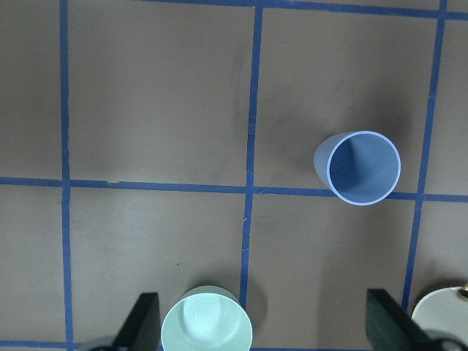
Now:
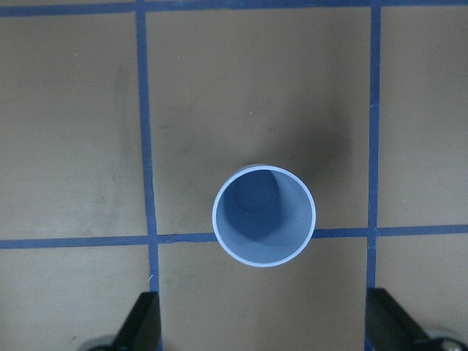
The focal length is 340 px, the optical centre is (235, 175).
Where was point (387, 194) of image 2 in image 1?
[435, 167]
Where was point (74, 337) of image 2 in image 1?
[178, 263]
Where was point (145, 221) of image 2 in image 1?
[245, 175]
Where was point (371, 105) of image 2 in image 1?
[430, 96]
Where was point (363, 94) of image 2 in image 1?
[425, 87]
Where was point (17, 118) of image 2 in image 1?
[154, 86]
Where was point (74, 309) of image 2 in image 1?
[182, 241]
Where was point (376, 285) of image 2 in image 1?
[418, 238]
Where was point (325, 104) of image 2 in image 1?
[395, 92]
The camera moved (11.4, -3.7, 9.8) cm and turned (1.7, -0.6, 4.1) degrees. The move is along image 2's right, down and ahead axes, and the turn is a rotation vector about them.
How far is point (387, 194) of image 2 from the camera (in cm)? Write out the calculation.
In image 1: (435, 167)
Lens distortion: small
Corrected for the turn = (435, 167) rotated by (-1.7, 0.6, -4.1) degrees = (439, 163)
Shift in x = 439 − 387 = 52 px
Pixels from centre = 439 − 235 = 204 px
Depth = (focal length × move right − pixels from centre × move ahead) ÷ shift = (340 × 11.4 − 204 × 9.8) ÷ 52 = (3876 − 1999.2) ÷ 52 = 1876.8 ÷ 52 = 36.1 cm
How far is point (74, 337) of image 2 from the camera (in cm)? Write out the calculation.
In image 1: (178, 263)
Lens distortion: small
Corrected for the turn = (178, 263) rotated by (-1.7, 0.6, -4.1) degrees = (188, 277)
Shift in x = 188 − 74 = 114 px
Pixels from centre = 188 − 235 = -47 px
Depth = (focal length × move right − pixels from centre × move ahead) ÷ shift = (340 × 11.4 − (-47) × 9.8) ÷ 114 = (3876 − (-460.6)) ÷ 114 = 4336.6 ÷ 114 = 38.0 cm
